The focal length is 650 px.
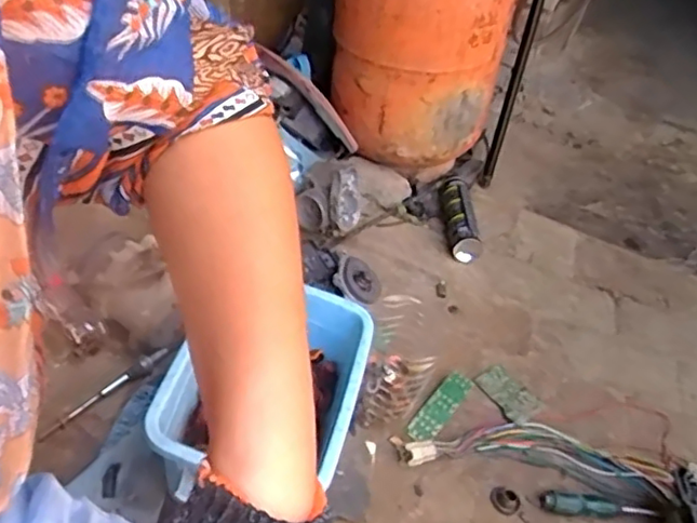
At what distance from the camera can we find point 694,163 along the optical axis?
142.2 cm

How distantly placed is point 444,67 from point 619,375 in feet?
1.882

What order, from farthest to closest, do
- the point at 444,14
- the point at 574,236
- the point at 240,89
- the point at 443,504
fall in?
the point at 574,236 → the point at 444,14 → the point at 443,504 → the point at 240,89

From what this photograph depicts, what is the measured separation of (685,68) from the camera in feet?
5.364

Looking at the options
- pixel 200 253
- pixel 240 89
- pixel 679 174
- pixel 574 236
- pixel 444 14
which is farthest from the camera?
pixel 679 174

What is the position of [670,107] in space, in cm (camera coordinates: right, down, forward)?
(72.5, -34.8, 150.0)

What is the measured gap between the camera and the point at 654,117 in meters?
1.489

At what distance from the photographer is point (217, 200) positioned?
285 millimetres

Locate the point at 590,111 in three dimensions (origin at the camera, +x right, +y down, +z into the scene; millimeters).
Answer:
(547, -339, 1497)

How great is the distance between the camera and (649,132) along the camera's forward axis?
1465 mm

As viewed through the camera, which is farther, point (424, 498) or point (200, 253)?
point (424, 498)

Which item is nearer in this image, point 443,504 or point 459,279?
point 443,504

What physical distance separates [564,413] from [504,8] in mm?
648

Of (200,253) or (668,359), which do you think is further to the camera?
(668,359)

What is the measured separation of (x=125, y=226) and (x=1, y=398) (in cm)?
76.1

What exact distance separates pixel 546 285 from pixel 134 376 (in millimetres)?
711

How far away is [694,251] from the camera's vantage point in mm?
1258

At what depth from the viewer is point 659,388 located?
3.328ft

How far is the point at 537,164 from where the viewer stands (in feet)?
4.666

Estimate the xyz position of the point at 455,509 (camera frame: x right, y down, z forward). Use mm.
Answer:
(131, 305, 802)

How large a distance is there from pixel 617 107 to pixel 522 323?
0.695m

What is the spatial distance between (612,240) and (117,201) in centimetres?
112.5

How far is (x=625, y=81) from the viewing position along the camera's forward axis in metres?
1.565
